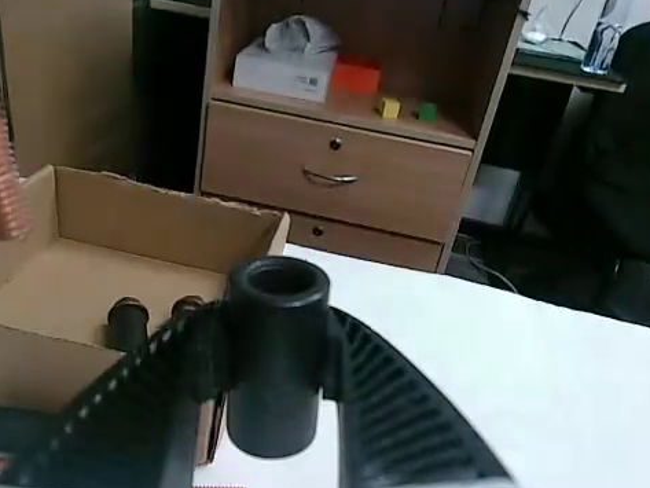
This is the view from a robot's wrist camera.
distance from camera to the black sleeve @ column 276, row 374?
Answer:
Roughly 120 mm
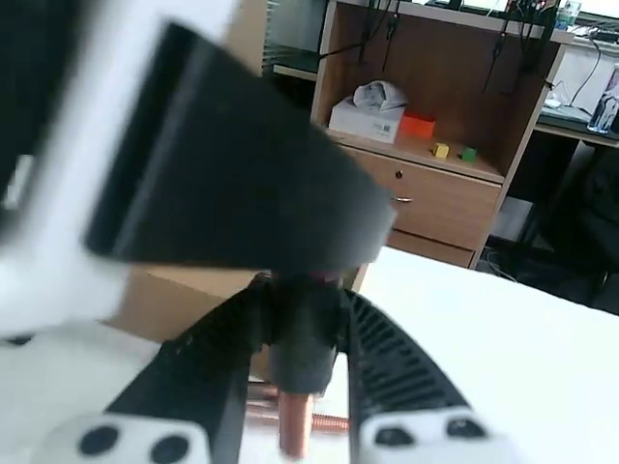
distance from camera to the spot at pixel column 530, row 429?
Answer:
Roughly 271 mm
